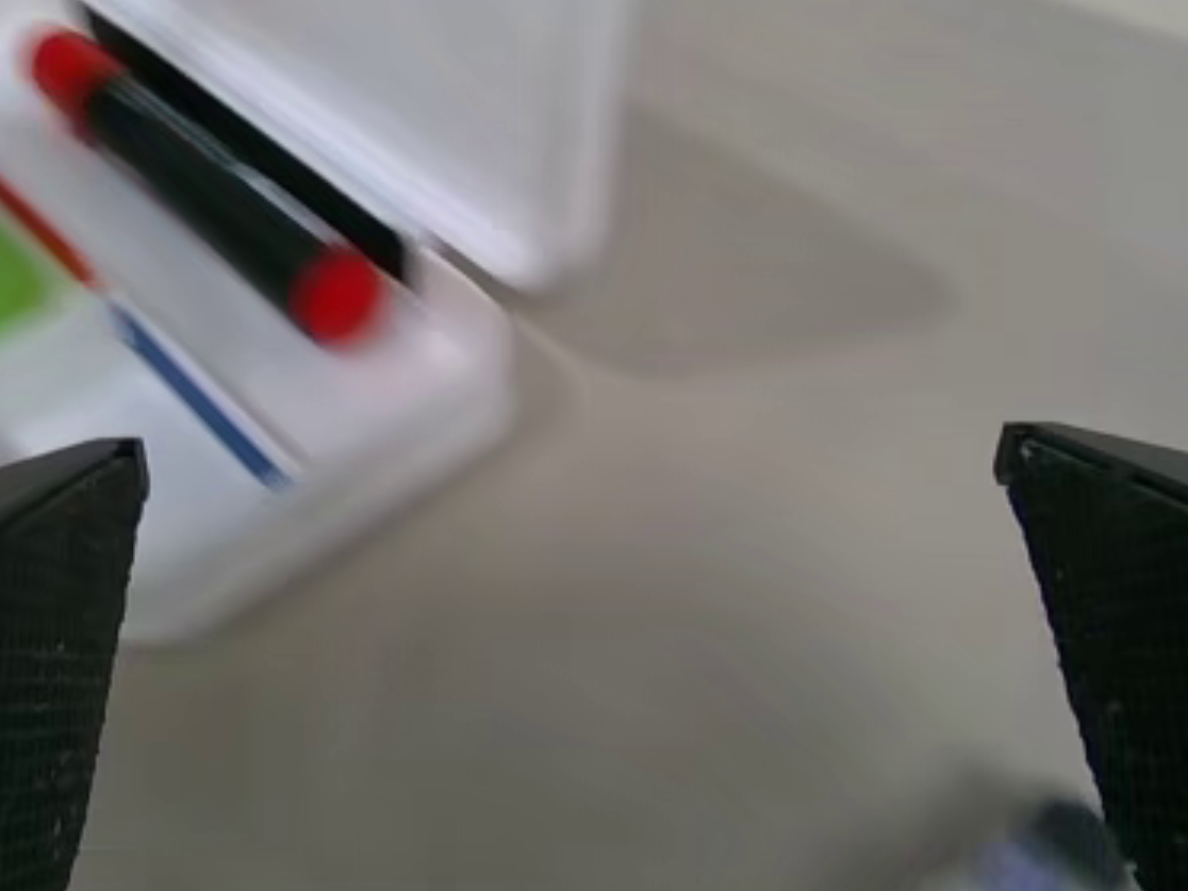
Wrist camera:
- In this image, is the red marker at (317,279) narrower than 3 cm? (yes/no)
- Yes
